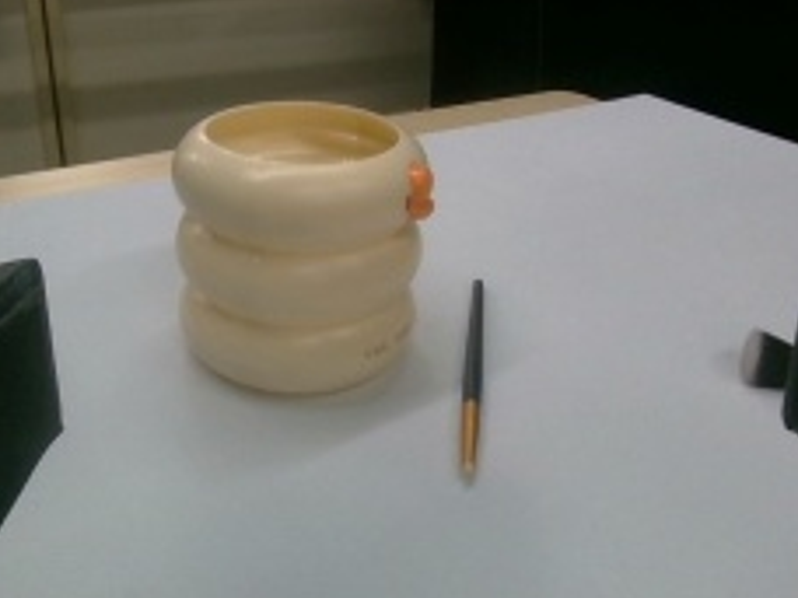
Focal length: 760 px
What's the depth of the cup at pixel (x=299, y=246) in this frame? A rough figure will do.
28 centimeters
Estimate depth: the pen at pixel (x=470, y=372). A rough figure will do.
32 centimeters
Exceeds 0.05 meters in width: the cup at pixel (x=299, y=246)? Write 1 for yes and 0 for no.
1
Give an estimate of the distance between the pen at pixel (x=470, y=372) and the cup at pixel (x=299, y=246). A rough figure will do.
10 centimeters
